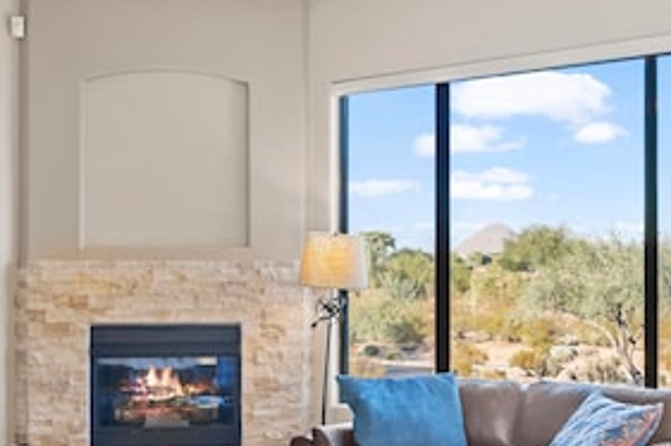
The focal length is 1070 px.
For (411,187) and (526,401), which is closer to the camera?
(526,401)

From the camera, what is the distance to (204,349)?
20.2ft

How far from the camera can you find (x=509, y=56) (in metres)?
5.72

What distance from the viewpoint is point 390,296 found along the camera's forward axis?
6217 millimetres

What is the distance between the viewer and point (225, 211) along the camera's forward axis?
633 centimetres

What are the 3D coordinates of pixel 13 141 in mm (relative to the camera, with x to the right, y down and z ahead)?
(-1867, -470, 6138)

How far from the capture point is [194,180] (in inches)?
248

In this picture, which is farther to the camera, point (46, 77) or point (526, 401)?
point (46, 77)

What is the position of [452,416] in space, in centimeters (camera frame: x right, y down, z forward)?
(55, 91, 505)

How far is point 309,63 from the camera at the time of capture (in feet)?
21.1

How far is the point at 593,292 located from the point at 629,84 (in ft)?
3.44

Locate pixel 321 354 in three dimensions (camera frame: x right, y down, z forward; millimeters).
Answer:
(-88, 782, 6350)

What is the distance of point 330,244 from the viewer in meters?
5.76

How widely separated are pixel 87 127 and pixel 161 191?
57 cm

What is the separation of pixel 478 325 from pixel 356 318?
2.64 feet

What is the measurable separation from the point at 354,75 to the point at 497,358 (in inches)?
71.5

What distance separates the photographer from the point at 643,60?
5438mm

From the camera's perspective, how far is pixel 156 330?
20.1 feet

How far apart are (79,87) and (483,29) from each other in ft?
7.55

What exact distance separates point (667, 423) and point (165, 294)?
2.83 metres

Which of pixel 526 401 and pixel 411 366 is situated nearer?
pixel 526 401
